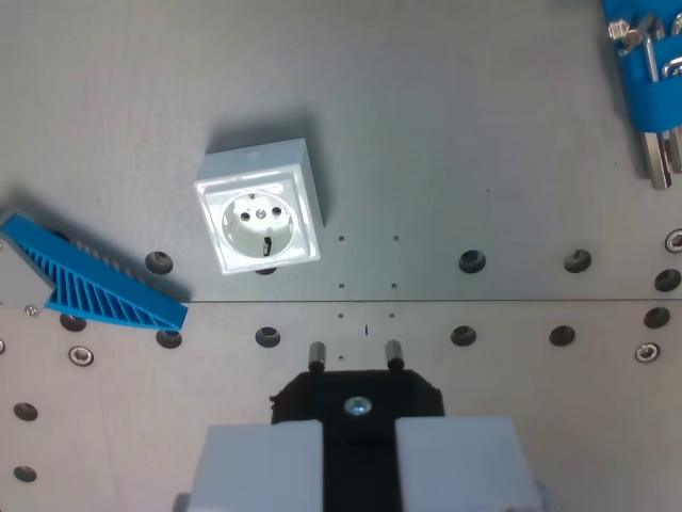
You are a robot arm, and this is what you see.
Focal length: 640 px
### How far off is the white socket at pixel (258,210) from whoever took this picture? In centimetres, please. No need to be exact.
About 38cm from the camera.

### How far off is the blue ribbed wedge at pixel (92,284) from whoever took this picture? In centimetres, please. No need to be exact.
About 41cm from the camera.

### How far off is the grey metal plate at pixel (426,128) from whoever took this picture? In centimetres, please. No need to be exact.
About 39cm from the camera.

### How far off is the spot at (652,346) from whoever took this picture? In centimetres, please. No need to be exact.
About 47cm from the camera.

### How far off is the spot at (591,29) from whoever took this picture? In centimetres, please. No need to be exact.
About 37cm from the camera.

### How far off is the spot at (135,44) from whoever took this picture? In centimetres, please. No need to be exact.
About 37cm from the camera.

